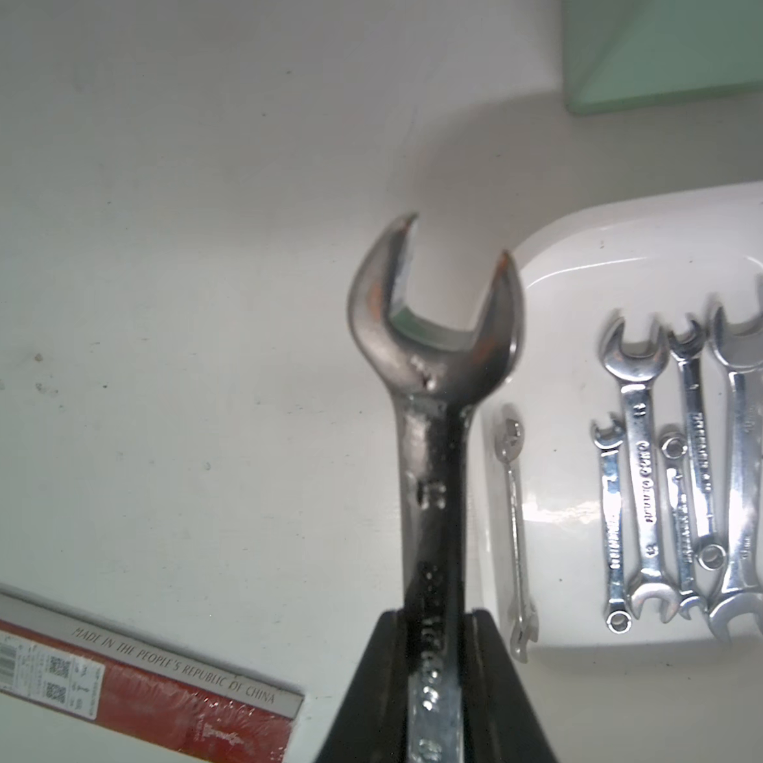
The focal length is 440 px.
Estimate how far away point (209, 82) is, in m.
0.190
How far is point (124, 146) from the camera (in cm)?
19.8
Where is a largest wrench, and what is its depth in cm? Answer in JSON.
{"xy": [441, 368], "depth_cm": 7.4}
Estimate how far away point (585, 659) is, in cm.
24.4
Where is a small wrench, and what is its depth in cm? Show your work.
Location: (609, 439)
Edge pixels: (607, 429), (617, 634)
Apparent span = sqrt((617 - 607)^2 + (634 - 429)^2) = 205 px
Actual span: about 10.9 cm
Distance from the camera = focal length * actual span / apparent span = 440 * 10.9 / 205 = 23.4 cm
